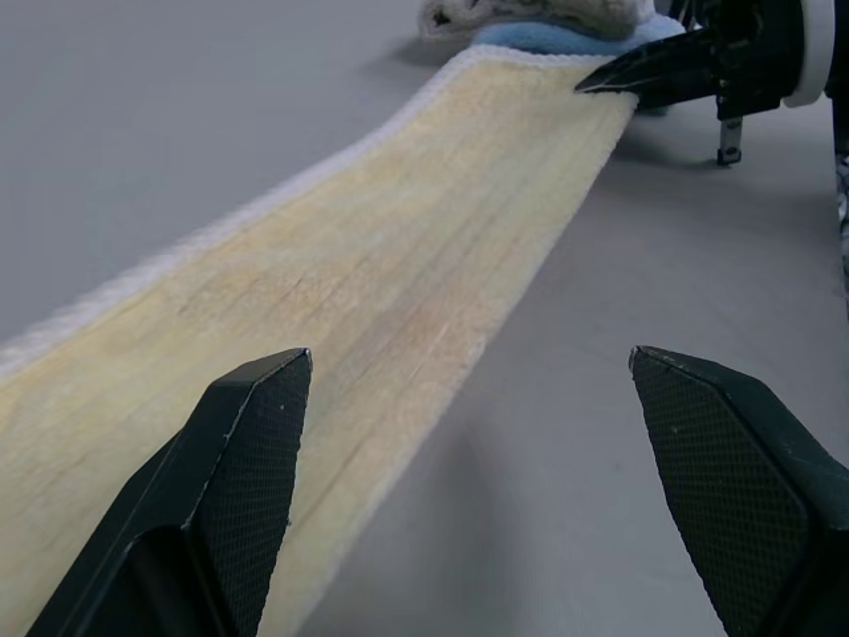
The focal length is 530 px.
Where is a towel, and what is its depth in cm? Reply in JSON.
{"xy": [443, 19], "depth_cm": 37.7}
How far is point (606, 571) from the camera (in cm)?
12.5
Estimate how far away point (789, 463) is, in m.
0.062
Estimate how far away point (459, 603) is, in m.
0.119
